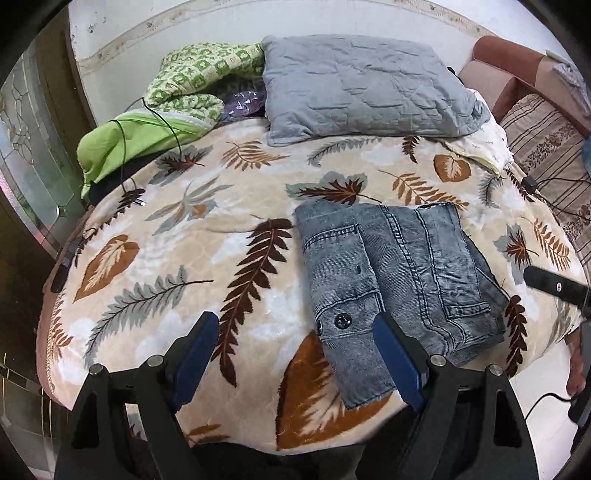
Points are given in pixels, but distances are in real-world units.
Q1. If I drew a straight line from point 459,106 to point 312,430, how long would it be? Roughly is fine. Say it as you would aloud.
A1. Seventy-four centimetres.

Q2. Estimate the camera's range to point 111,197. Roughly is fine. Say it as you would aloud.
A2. Thirty-eight centimetres.

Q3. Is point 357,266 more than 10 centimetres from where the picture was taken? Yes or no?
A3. Yes.

